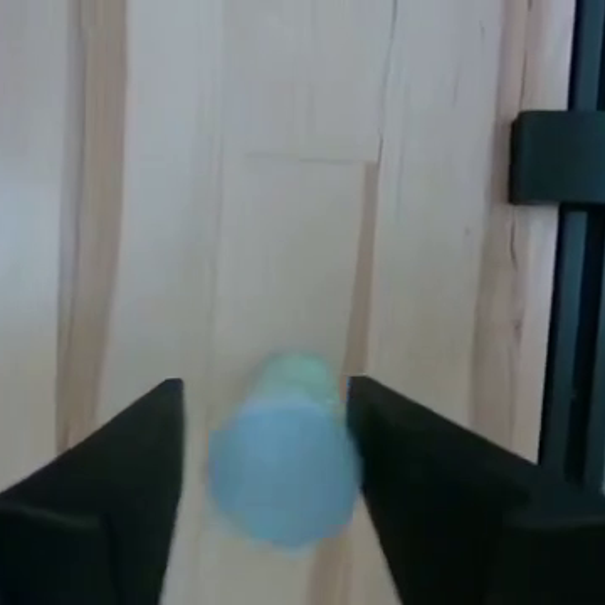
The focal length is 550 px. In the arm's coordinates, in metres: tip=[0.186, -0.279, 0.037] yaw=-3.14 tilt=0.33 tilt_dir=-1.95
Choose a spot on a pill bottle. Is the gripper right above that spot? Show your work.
Pill bottle: pixel (284, 466)
Where the gripper would land: (273, 403)
Error right in the picture ≈ -0.002 m
Error up in the picture ≈ -0.007 m
Picture right, in the arm's axes = (cos(yaw), sin(yaw)) = (cos(-3.14), sin(-3.14)) = (-1.000, -0.002)
Picture up, in the arm's axes = (-sin(yaw), cos(yaw)) = (0.002, -1.000)
Move = error right × picture right + error up × picture up = -0.002 × (-1.000, -0.002) + (-0.007) × (0.002, -1.000) = (0.002, 0.007) m
New position = tip + move = (0.186, -0.279) + (0.002, 0.007) = (0.188, -0.272) m
Length of the move = √(0.002² + 0.007²) = 0.007 m
Lined up (within 0.02 m)? 0.007 < 0.02, so yes
